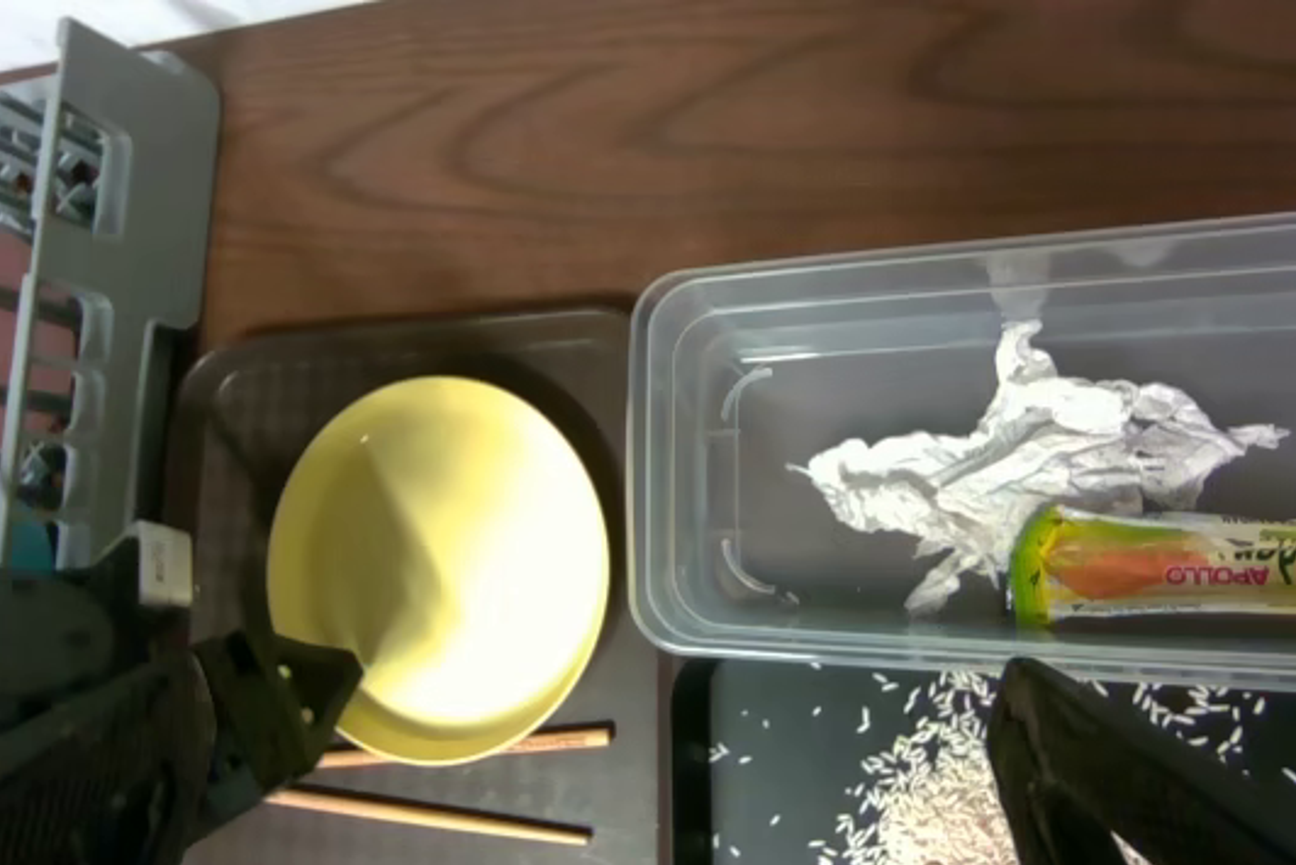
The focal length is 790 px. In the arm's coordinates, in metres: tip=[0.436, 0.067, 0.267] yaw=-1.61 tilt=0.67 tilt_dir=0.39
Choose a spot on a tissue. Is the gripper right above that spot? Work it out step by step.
Tissue: pixel (1097, 447)
Where the gripper would land: (761, 628)
Gap right in the image ≈ 0.121 m
Gap up in the image ≈ 0.066 m
Image right, in the arm's axes = (cos(yaw), sin(yaw)) = (cos(-1.61), sin(-1.61)) = (-0.039, -0.999)
Image up, in the arm's axes = (-sin(yaw), cos(yaw)) = (0.999, -0.039)
Move = gap right × image right + gap up × image up = 0.121 × (-0.039, -0.999) + 0.066 × (0.999, -0.039) = (0.061, -0.123) m
Target = tip + move = (0.436, 0.067) + (0.061, -0.123) = (0.497, -0.056) m
Distance to move = √(0.061² + (-0.123)²) = 0.137 m
Lined up (within 0.02 m)? 0.137 ≥ 0.02, so no
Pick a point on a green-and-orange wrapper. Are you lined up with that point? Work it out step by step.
Green-and-orange wrapper: pixel (1102, 564)
Where the gripper would land: (761, 628)
Gap right in the image ≈ 0.117 m
Gap up in the image ≈ 0.023 m
Image right, in the arm's axes = (cos(yaw), sin(yaw)) = (cos(-1.61), sin(-1.61)) = (-0.039, -0.999)
Image up, in the arm's axes = (-sin(yaw), cos(yaw)) = (0.999, -0.039)
Move = gap right × image right + gap up × image up = 0.117 × (-0.039, -0.999) + 0.023 × (0.999, -0.039) = (0.018, -0.118) m
Target = tip + move = (0.436, 0.067) + (0.018, -0.118) = (0.454, -0.051) m
Distance to move = √(0.018² + (-0.118)²) = 0.119 m
Lined up (within 0.02 m)? 0.119 ≥ 0.02, so no
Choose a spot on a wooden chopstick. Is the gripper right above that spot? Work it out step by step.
Wooden chopstick: pixel (330, 802)
Where the gripper would land: (761, 628)
Gap right in the image ≈ -0.227 m
Gap up in the image ≈ -0.099 m
Image right, in the arm's axes = (cos(yaw), sin(yaw)) = (cos(-1.61), sin(-1.61)) = (-0.039, -0.999)
Image up, in the arm's axes = (-sin(yaw), cos(yaw)) = (0.999, -0.039)
Move = gap right × image right + gap up × image up = -0.227 × (-0.039, -0.999) + (-0.099) × (0.999, -0.039) = (-0.090, 0.231) m
Target = tip + move = (0.436, 0.067) + (-0.090, 0.231) = (0.346, 0.298) m
Distance to move = √((-0.090)² + 0.231²) = 0.248 m
Lined up (within 0.02 m)? 0.248 ≥ 0.02, so no
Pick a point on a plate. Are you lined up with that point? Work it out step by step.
Plate: pixel (437, 556)
Where the gripper would land: (761, 628)
Gap right in the image ≈ -0.171 m
Gap up in the image ≈ 0.025 m
Image right, in the arm's axes = (cos(yaw), sin(yaw)) = (cos(-1.61), sin(-1.61)) = (-0.039, -0.999)
Image up, in the arm's axes = (-sin(yaw), cos(yaw)) = (0.999, -0.039)
Move = gap right × image right + gap up × image up = -0.171 × (-0.039, -0.999) + 0.025 × (0.999, -0.039) = (0.032, 0.170) m
Target = tip + move = (0.436, 0.067) + (0.032, 0.170) = (0.468, 0.237) m
Distance to move = √(0.032² + 0.170²) = 0.173 m
Lined up (within 0.02 m)? 0.173 ≥ 0.02, so no
